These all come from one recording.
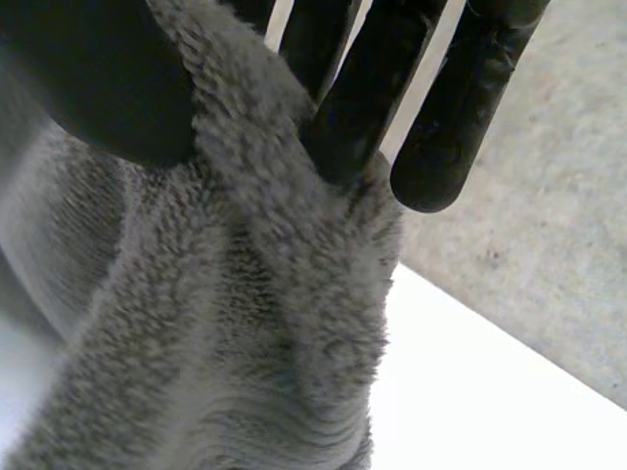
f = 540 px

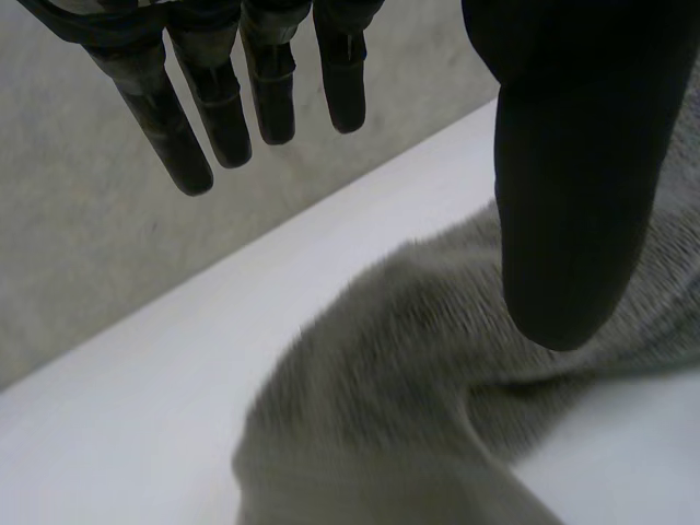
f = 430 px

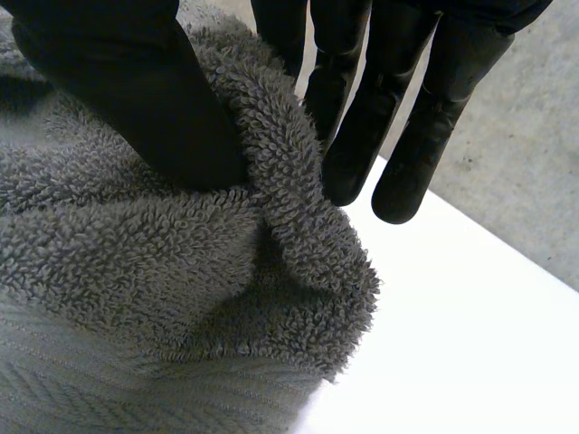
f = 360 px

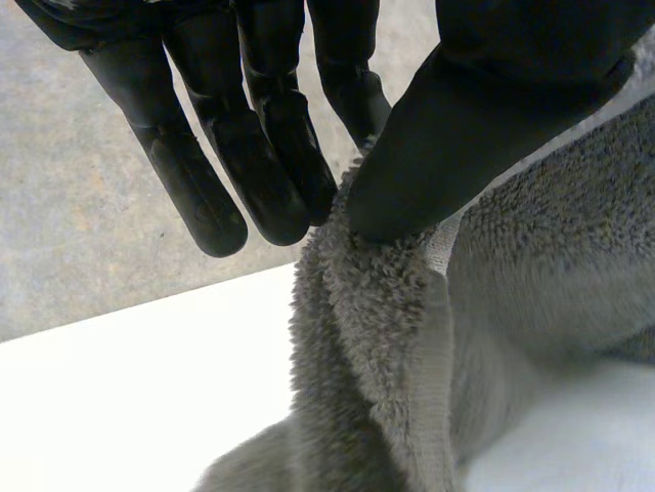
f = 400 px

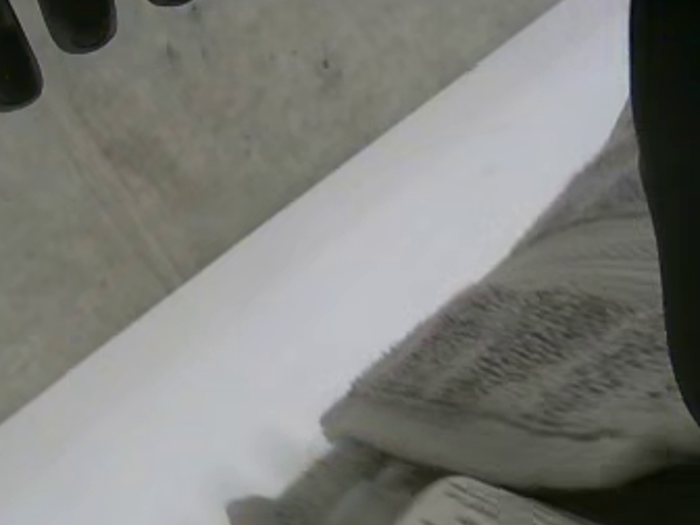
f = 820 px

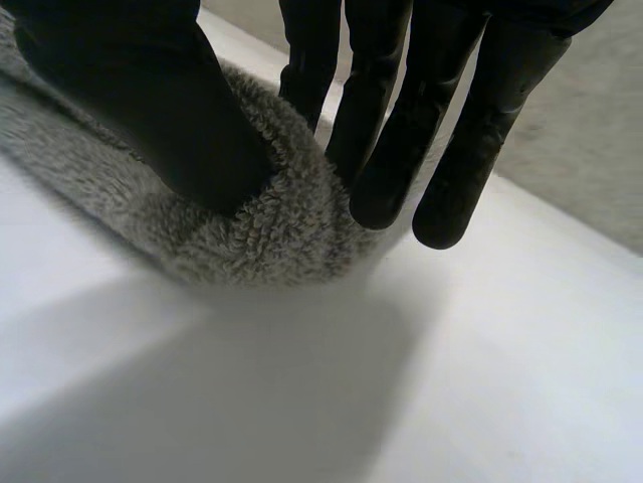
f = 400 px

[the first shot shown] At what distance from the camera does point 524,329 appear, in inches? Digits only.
27.6

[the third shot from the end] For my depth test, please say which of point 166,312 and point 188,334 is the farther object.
point 166,312

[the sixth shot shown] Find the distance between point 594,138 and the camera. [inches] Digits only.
20.6

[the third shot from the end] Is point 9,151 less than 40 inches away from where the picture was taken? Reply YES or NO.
YES

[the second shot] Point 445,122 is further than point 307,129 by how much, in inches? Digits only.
4.6

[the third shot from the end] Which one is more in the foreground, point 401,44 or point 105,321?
point 105,321

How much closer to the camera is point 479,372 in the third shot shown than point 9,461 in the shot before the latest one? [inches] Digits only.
6.3

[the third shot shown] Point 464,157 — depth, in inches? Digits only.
23.3

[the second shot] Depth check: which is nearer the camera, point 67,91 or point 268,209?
point 67,91

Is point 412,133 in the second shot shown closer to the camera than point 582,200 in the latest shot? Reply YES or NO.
NO

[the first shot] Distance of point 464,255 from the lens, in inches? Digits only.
28.2

